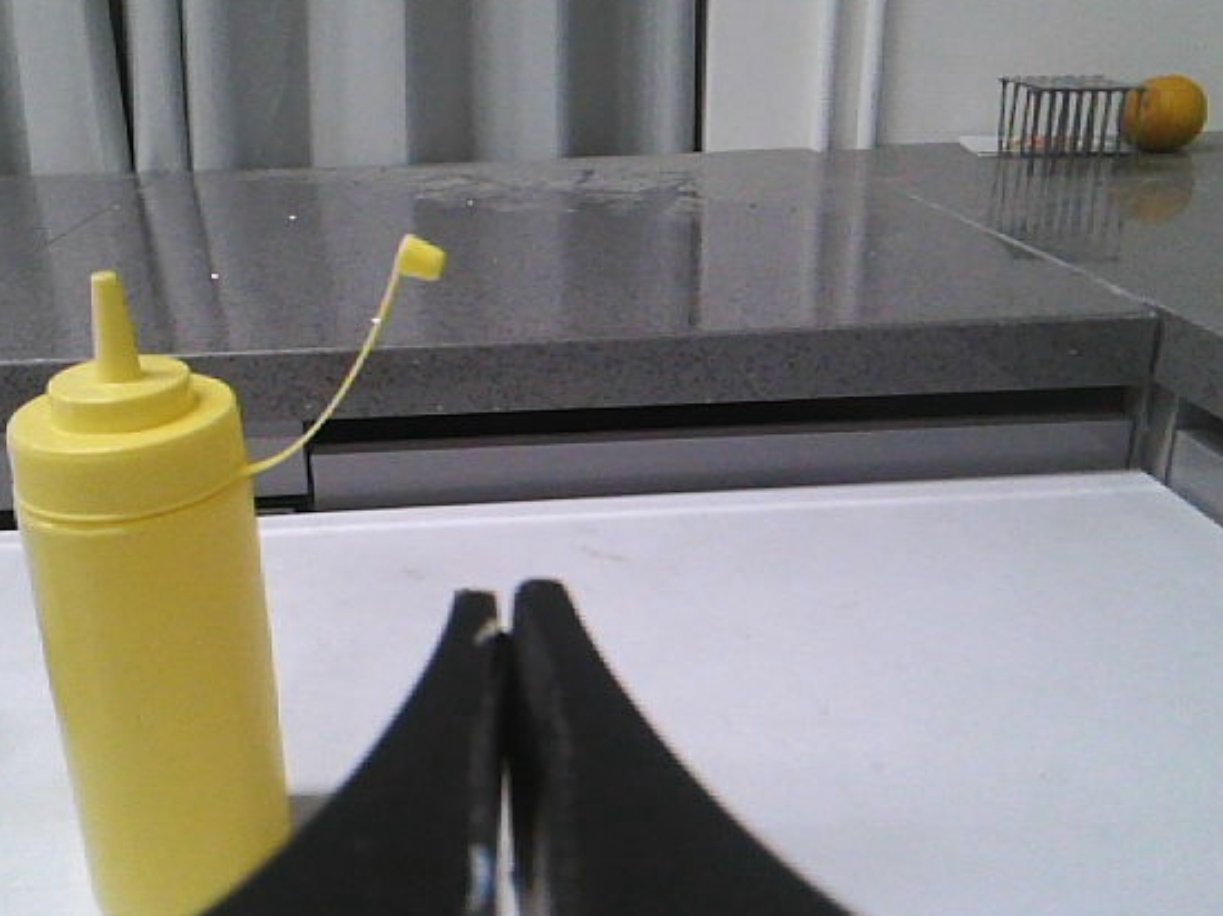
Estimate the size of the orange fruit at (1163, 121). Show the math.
Real size ≈ 6.6 cm
Edges: (1163, 76), (1163, 150)
Apparent size = 150 − 76 = 74 px
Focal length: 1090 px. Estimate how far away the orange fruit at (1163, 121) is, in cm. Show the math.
Depth = focal length × real size ÷ apparent size = 1090 × 6.6 ÷ 74 = 97.2 cm
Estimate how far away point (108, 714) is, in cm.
31.0
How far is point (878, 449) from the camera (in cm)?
60.9
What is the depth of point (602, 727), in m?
0.084
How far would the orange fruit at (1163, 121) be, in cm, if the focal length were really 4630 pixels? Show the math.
Depth = focal length × real size ÷ apparent size = 4630 × 6.6 ÷ 74 = 412.9 cm
